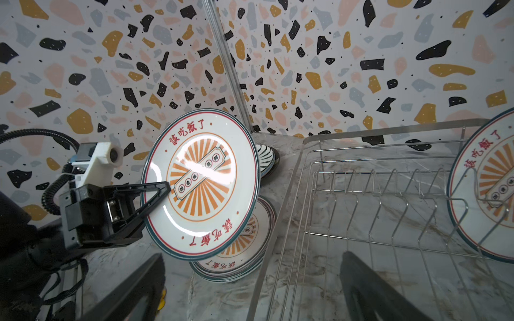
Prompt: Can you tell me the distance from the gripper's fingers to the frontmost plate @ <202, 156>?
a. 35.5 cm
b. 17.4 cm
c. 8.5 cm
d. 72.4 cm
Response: b

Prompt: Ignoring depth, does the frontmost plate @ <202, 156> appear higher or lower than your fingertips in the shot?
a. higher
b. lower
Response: a

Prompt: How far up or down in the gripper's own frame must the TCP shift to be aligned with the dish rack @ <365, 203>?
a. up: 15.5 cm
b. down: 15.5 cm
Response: b

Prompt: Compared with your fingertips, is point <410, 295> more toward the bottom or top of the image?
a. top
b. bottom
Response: b

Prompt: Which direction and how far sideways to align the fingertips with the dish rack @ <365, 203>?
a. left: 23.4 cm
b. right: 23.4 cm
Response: b

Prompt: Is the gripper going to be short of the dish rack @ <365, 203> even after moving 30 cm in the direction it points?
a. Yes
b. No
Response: b

